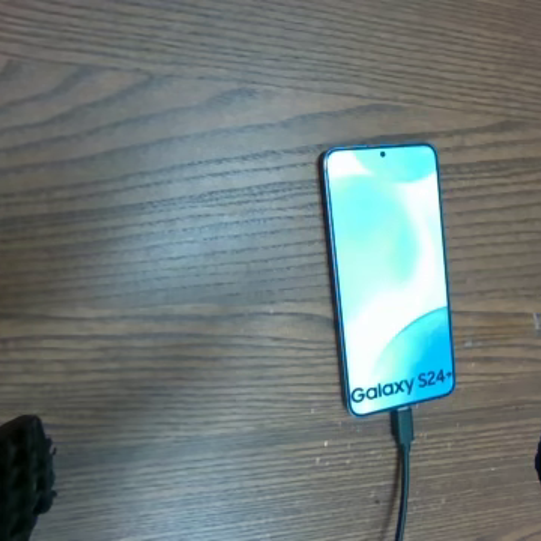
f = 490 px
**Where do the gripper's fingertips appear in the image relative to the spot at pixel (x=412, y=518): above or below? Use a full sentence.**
The gripper's fingertips appear above the spot at pixel (x=412, y=518) in the image.

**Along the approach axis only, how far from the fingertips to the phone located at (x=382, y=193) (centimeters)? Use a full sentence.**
Ignoring sideways offset, the phone located at (x=382, y=193) is ahead of the fingertips along the gripper's axis by 20.3 cm.

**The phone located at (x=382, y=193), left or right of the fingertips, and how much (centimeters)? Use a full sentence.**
I need to move sideways to line up with the phone located at (x=382, y=193), and the move is 5.6 cm right.

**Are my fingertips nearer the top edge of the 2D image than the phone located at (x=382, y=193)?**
No.

